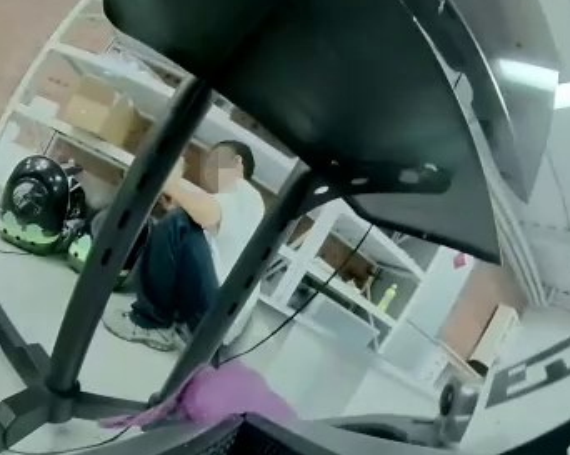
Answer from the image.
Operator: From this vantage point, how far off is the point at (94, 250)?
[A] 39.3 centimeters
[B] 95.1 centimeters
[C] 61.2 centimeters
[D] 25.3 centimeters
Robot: D
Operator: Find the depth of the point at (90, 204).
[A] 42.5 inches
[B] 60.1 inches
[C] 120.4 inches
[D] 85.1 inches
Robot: A
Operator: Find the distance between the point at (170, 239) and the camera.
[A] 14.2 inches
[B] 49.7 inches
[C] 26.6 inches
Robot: C
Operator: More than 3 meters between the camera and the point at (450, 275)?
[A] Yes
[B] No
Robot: B
